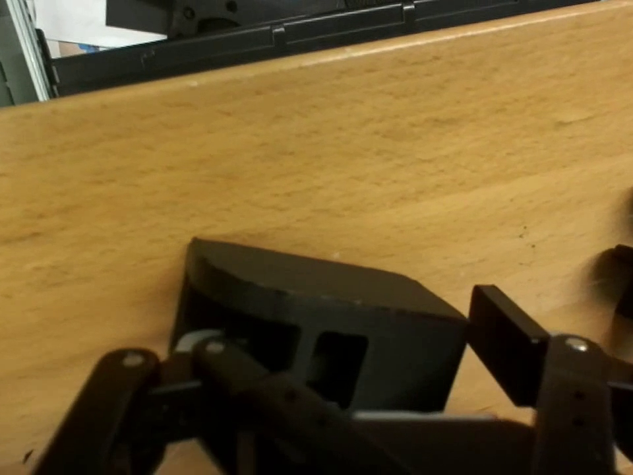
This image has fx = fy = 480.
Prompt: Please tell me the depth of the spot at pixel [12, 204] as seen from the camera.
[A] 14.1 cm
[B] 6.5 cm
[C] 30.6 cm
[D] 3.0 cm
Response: A

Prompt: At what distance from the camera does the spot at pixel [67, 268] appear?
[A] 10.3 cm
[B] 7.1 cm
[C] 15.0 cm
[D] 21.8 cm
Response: C

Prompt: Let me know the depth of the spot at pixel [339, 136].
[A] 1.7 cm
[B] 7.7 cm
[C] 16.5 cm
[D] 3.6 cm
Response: C

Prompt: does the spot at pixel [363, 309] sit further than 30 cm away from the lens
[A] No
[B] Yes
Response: A

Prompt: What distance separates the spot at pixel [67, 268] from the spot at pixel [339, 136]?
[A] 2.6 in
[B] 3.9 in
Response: B

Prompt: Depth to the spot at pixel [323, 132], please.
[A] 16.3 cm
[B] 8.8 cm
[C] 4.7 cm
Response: A

